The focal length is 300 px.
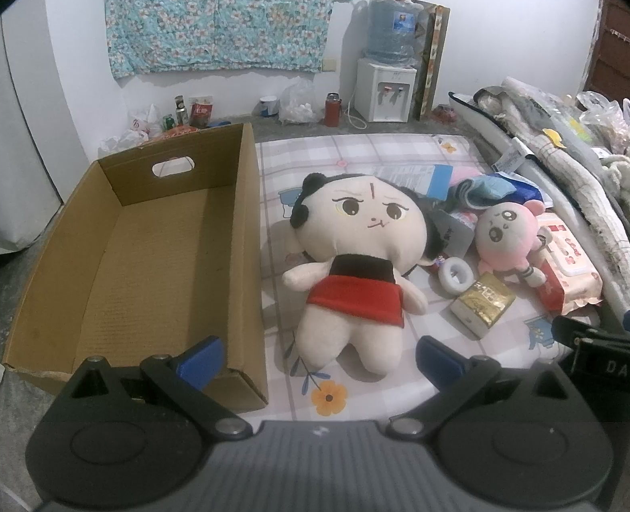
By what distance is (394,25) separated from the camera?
123.1 cm

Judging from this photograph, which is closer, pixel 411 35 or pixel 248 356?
pixel 248 356

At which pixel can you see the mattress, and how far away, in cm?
[377,156], 55.1 cm

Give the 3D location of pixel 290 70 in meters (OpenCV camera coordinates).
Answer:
(-0.150, -1.122, 1.556)

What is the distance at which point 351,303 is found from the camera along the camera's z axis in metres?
0.271

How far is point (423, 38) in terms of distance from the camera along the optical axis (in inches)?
53.21

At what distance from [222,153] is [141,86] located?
1.576m

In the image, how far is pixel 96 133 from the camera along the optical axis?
3.714ft

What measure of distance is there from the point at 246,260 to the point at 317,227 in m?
0.079

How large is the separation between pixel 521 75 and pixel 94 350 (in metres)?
2.782

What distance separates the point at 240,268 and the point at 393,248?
0.476 ft

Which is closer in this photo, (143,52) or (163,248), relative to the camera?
(163,248)

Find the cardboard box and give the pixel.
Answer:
(253, 244)

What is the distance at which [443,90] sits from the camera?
67.13 inches

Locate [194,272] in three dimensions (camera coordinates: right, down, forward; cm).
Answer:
(-16.3, 2.1, 38.2)

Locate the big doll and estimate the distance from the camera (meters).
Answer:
(357, 252), 0.286 meters

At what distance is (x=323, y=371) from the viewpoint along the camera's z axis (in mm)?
292

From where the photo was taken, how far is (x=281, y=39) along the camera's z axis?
4.581 feet

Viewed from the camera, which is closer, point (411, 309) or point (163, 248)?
point (411, 309)

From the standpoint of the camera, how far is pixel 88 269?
366mm
